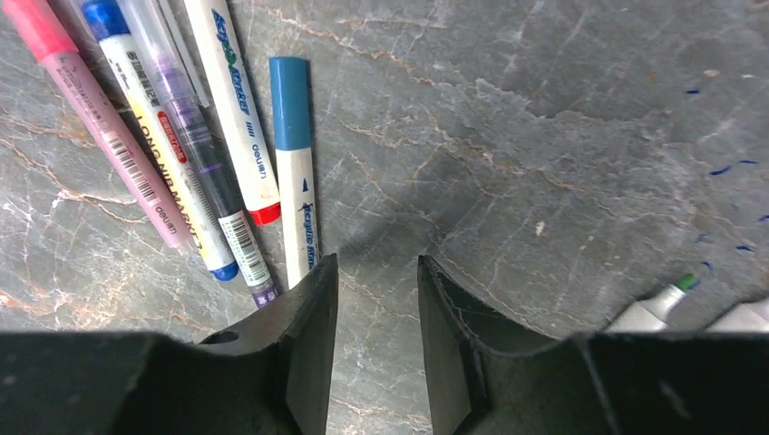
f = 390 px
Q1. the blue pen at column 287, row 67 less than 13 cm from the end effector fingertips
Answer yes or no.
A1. Yes

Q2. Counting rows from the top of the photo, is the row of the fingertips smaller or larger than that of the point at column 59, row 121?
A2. Larger

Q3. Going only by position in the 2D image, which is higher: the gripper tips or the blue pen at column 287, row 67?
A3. The blue pen at column 287, row 67

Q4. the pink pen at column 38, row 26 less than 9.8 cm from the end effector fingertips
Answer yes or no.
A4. No

